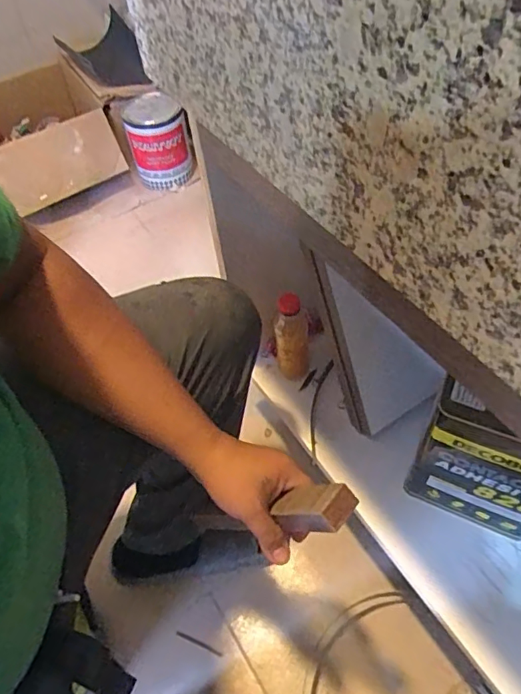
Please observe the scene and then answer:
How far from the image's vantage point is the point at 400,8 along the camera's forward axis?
0.667 feet

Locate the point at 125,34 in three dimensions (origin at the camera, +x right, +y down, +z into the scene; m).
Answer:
(-0.399, -0.924, 1.516)

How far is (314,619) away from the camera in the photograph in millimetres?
777

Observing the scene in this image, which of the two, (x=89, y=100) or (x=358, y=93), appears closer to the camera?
(x=358, y=93)

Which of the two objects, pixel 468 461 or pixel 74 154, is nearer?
pixel 468 461

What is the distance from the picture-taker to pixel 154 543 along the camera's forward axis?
2.380 feet

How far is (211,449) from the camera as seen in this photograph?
46.0cm

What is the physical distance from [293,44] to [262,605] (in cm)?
76.8

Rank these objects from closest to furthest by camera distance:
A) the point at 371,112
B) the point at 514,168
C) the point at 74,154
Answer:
1. the point at 514,168
2. the point at 371,112
3. the point at 74,154

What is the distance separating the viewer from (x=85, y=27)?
142.5cm

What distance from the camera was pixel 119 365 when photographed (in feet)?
1.487

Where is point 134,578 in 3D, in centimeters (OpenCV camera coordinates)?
(-19.7, 36.1, 80.0)

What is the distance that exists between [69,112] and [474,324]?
1.557 metres

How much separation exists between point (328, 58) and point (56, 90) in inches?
58.78

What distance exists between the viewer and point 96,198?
1439 mm

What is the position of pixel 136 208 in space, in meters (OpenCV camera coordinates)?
(-0.346, -0.389, 1.433)

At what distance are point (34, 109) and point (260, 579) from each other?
4.620ft

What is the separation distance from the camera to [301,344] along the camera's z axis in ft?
2.590

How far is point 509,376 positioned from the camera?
25.7 centimetres

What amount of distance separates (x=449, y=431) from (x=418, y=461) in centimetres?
9.9

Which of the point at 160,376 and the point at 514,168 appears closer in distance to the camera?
the point at 514,168

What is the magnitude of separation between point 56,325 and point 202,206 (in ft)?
3.385

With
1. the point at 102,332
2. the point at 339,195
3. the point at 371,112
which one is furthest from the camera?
the point at 102,332
